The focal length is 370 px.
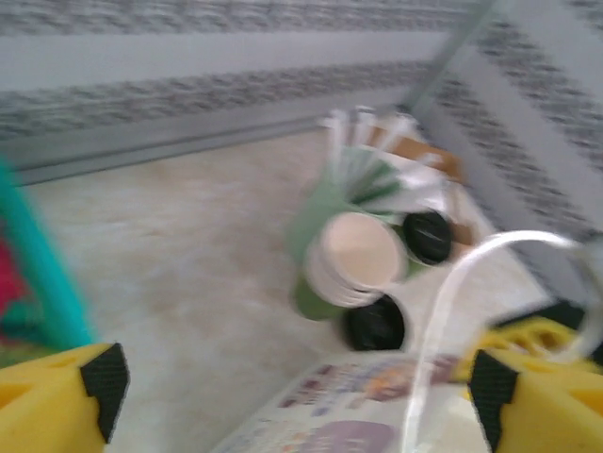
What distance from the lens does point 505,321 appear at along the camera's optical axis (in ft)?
0.61

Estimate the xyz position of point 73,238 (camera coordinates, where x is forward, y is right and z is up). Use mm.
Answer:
(442, -266, -10)

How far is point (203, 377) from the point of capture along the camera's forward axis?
1.357 ft

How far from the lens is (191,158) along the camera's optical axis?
56.2cm

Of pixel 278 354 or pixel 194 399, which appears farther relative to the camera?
pixel 278 354

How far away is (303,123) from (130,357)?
504 millimetres

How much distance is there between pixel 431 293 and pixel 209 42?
0.49 metres

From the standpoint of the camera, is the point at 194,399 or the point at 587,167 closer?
the point at 194,399

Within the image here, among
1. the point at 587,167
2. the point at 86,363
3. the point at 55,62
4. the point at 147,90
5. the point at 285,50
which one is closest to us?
the point at 86,363

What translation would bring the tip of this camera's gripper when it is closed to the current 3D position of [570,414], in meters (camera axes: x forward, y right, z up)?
(-0.032, 0.046, 0.003)

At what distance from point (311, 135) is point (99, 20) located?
0.38 m

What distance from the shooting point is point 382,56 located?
689 mm

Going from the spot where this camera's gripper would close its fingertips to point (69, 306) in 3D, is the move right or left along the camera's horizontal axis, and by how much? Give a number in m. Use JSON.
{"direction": "left", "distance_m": 0.190}

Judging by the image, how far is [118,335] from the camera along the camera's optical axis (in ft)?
1.33

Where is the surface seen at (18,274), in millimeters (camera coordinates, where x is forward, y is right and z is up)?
(345, -260, -42)

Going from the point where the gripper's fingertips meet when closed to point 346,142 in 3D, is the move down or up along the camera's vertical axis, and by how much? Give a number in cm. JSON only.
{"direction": "up", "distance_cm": 13.4}

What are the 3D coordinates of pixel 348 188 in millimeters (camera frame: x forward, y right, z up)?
(482, 69, 54)

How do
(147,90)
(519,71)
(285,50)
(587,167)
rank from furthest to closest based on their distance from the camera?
1. (519,71)
2. (587,167)
3. (285,50)
4. (147,90)

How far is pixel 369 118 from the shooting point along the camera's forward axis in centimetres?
44.4

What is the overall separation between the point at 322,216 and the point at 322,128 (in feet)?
1.02

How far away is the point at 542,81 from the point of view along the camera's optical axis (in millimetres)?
661

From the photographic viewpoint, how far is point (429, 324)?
554mm

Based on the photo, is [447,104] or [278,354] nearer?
[278,354]

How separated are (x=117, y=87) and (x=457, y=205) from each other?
0.61 m

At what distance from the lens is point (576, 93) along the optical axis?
62.6 centimetres

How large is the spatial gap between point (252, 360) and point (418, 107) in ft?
2.31

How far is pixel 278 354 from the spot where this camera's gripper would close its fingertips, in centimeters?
38.2
